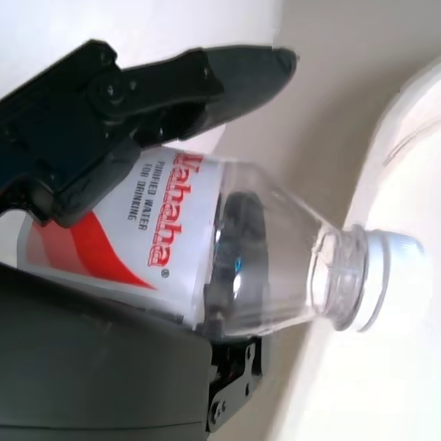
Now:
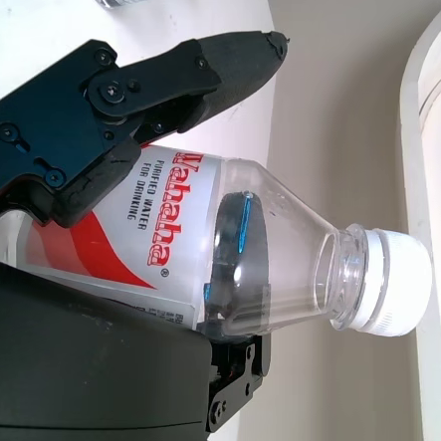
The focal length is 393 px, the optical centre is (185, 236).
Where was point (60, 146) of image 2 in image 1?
moved
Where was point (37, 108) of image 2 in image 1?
on the gripper
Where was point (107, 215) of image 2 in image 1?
moved
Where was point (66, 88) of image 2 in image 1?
on the gripper
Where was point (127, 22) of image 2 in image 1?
out of view
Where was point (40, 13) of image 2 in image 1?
out of view
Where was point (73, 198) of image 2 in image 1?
on the gripper
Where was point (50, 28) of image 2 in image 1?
out of view
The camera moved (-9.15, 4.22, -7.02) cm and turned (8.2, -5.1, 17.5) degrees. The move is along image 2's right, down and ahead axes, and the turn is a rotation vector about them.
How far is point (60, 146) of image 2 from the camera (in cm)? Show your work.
Match in image 1: it moved, so can't triangulate
Depth ≈ 7.5 cm
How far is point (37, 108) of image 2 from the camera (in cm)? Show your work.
Match in image 1: it moves with the camera, so can't triangulate
Depth ≈ 7.5 cm
